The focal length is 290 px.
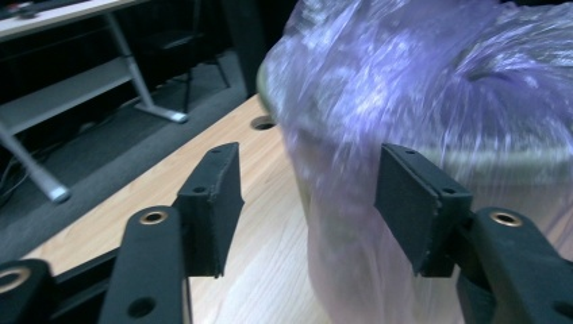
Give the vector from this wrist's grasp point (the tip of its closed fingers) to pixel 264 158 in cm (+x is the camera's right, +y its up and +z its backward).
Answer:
(-4.4, 0.7, -33.3)

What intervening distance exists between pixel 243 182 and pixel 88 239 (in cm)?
20.2

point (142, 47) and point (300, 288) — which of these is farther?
point (142, 47)

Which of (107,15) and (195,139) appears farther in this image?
(107,15)

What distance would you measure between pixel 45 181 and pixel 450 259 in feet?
6.100

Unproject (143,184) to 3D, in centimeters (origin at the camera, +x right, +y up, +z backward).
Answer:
(-20.9, -3.2, -42.9)

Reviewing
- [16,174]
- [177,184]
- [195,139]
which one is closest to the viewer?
[177,184]

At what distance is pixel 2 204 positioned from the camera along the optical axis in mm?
1410

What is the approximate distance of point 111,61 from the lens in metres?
1.754

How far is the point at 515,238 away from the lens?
6.3 cm

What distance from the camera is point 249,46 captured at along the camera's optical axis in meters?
1.498

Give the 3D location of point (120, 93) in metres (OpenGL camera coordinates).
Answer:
(-1.158, 0.479, -2.039)

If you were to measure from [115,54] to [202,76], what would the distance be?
0.649 meters

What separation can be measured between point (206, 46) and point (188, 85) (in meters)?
0.701

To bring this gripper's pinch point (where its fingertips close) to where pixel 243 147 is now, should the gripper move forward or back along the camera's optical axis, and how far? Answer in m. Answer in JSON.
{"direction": "forward", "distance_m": 0.362}

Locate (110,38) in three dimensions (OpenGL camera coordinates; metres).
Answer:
(-1.106, 0.777, -1.824)

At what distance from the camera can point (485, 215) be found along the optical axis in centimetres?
6.9

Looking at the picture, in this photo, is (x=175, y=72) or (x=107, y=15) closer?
(x=107, y=15)

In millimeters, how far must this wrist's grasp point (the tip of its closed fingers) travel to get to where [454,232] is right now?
52

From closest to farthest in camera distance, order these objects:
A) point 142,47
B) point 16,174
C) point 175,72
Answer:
point 16,174 < point 142,47 < point 175,72

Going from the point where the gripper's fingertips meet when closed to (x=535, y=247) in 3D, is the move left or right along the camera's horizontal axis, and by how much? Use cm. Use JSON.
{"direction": "right", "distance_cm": 4.1}

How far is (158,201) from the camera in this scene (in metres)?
0.397

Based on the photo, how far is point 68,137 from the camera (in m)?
1.796

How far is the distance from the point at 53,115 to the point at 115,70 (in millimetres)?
427

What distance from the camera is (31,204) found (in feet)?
4.558

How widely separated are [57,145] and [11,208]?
499mm

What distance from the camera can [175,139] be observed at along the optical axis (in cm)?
169.5
